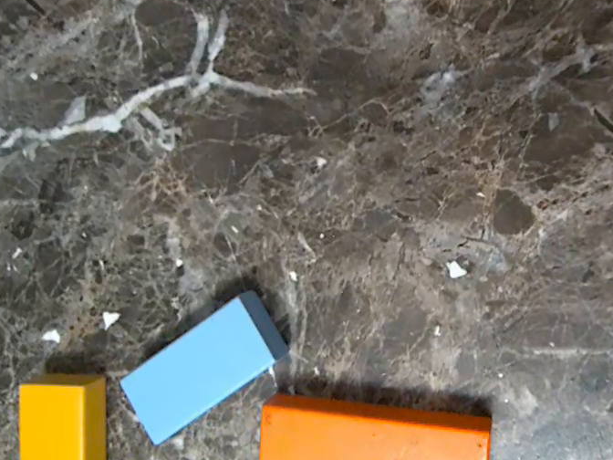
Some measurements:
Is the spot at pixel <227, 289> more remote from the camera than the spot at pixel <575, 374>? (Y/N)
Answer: Y
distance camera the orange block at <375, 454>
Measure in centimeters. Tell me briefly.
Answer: I'd estimate 23.6 centimetres.
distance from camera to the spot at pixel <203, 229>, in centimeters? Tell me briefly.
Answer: It's roughly 26.9 centimetres from the lens.
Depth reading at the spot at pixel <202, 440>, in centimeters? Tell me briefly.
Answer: About 27.7 centimetres from the camera.
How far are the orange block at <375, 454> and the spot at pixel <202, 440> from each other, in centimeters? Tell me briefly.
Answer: About 7.8 centimetres.
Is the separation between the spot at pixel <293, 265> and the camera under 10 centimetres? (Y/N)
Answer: N
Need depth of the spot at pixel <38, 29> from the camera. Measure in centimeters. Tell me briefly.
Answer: It's about 28.8 centimetres away.
